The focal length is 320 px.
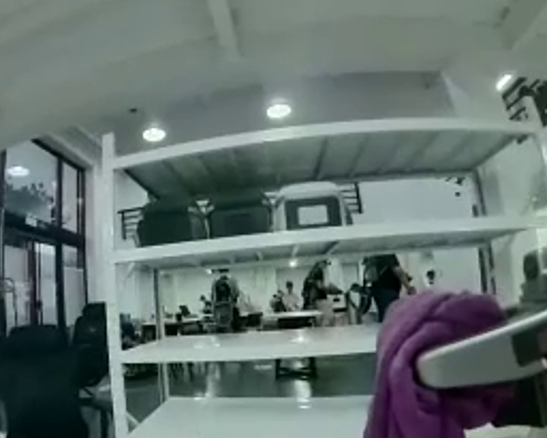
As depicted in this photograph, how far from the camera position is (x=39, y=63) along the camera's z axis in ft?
6.065

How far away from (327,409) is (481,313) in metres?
1.554

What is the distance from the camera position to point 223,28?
1805mm

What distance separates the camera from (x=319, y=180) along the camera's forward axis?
195.5cm

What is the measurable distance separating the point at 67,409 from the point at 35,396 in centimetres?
21.0

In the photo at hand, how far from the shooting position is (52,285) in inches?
200.98

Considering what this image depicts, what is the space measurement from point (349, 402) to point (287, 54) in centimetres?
212.3

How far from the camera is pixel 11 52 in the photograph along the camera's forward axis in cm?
166.2

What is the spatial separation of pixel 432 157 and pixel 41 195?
6433mm

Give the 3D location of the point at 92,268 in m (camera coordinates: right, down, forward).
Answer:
(-3.889, 0.958, 6.237)

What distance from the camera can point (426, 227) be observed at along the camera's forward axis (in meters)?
1.286

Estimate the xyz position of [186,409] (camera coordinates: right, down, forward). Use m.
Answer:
(-0.430, 0.999, 1.461)

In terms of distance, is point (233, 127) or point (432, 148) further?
point (233, 127)

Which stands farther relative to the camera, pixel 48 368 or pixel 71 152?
pixel 71 152

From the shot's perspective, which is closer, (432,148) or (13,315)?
(432,148)

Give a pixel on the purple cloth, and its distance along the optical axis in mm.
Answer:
[415, 428], 175 mm

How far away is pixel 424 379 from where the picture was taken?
189 millimetres

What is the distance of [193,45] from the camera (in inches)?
83.88
